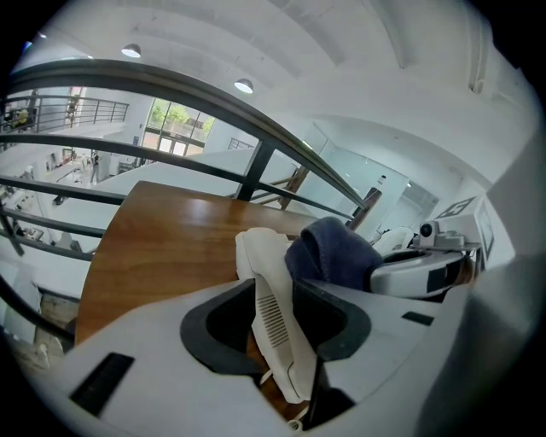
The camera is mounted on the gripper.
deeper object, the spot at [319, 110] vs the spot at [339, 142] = the spot at [339, 142]
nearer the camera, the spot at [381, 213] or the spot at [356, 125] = the spot at [356, 125]
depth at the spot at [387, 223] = 3.67 m
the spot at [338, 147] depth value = 4.59 m
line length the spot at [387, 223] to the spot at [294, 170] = 3.79 m
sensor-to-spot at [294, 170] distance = 2.82 m
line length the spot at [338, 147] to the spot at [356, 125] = 2.57 m
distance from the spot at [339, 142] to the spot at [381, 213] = 3.05 m
